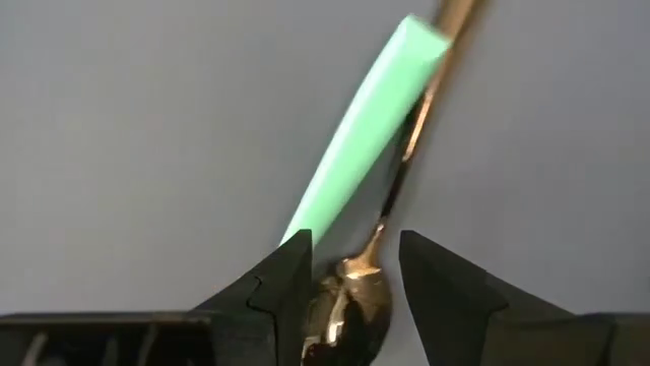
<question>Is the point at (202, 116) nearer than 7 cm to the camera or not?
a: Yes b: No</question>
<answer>b</answer>
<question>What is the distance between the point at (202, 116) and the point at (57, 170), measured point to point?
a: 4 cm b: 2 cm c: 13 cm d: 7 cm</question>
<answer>d</answer>
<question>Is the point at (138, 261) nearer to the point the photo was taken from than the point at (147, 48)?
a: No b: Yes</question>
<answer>a</answer>
